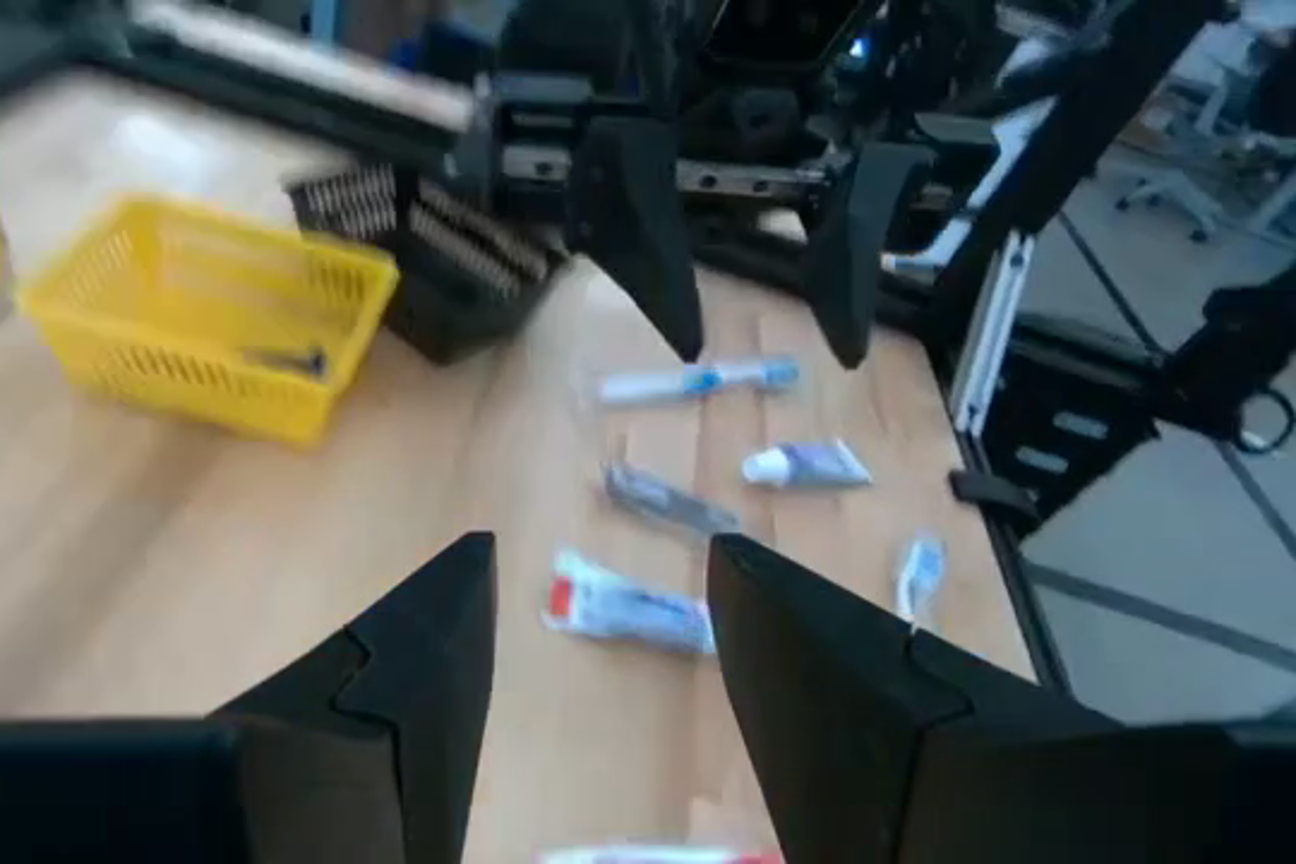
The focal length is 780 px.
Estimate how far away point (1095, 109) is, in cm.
51.2
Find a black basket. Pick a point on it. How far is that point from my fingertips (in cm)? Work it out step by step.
Where the fingertips would meet: pixel (608, 575), depth: about 11.0 cm
Black basket: pixel (478, 267), depth: about 52.5 cm
Forward = object depth - fingertip depth = 52.5 - 11.0 = 41.5 cm
Right of the fingertips: about -4.9 cm
Down from the fingertips: about -13.5 cm
Straight-line distance = sqrt(forward^2 + right^2 + down^2) = sqrt(41.5^2 + (-4.9)^2 + (-13.5)^2) = 43.9 cm
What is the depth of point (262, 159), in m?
0.582
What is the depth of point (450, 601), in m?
0.084
